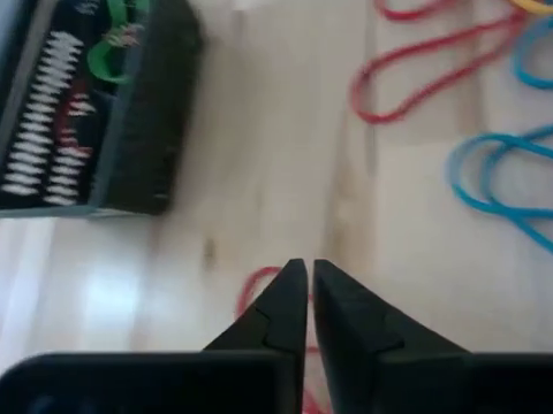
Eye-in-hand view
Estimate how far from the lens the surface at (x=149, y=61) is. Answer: Somewhere near 18.8 cm.
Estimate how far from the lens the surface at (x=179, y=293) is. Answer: Somewhere near 19.1 cm.
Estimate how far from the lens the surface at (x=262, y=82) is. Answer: Somewhere near 20.7 cm.
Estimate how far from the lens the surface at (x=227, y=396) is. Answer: Somewhere near 3.5 cm.
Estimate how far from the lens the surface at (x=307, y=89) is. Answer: Somewhere near 19.0 cm.
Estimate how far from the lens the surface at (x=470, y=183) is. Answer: Somewhere near 13.8 cm.
